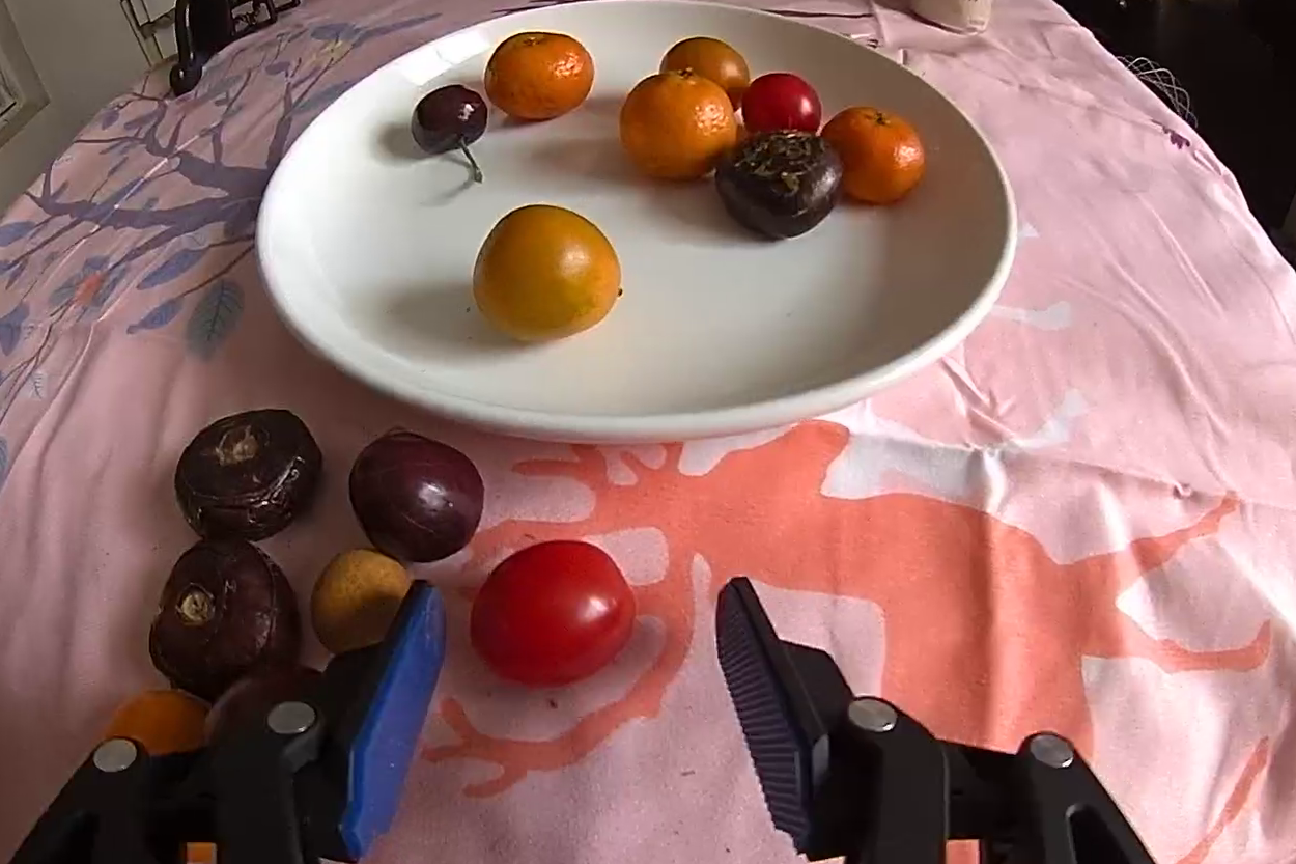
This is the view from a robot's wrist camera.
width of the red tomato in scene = 33 millimeters
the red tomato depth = 115 millimeters
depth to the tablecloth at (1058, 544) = 128 millimeters
